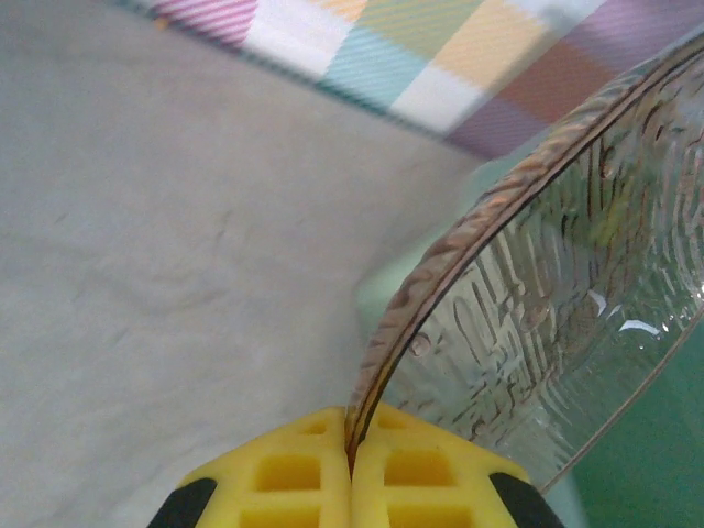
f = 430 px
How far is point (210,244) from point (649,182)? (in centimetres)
31.9
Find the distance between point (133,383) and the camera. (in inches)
12.2
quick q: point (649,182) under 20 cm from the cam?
Yes
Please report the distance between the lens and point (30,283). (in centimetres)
29.8
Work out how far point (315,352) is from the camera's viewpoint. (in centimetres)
38.0
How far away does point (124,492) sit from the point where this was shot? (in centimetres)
28.9
